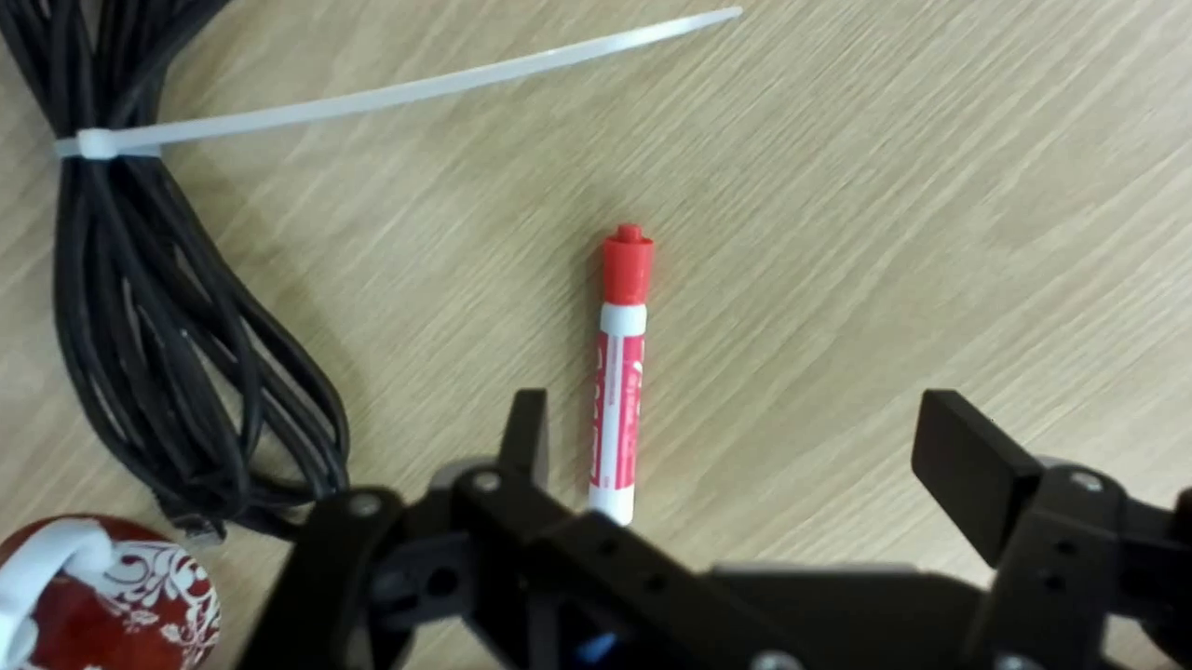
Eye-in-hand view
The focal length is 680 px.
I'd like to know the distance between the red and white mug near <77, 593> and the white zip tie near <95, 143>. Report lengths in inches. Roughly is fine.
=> Approx. 6 in.
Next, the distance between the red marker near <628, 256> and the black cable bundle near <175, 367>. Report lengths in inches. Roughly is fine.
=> Approx. 6 in.
